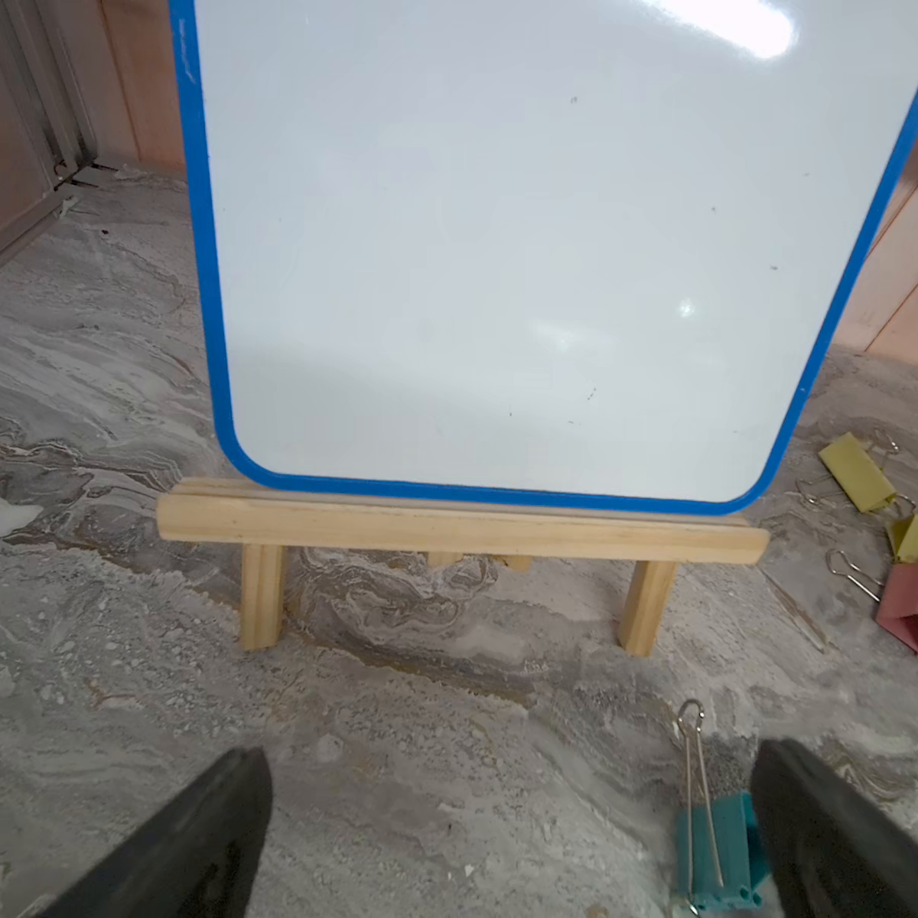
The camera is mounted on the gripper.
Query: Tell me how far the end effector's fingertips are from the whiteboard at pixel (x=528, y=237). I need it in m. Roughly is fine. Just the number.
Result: 0.13
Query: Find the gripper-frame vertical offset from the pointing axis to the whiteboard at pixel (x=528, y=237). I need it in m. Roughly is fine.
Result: up by 0.08
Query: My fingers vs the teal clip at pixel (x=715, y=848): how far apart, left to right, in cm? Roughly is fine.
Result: right by 7
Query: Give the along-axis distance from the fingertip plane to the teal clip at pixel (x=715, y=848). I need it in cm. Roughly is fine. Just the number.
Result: 5
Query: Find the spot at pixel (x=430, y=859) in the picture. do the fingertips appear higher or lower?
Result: higher
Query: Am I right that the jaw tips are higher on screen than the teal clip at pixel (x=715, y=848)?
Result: yes
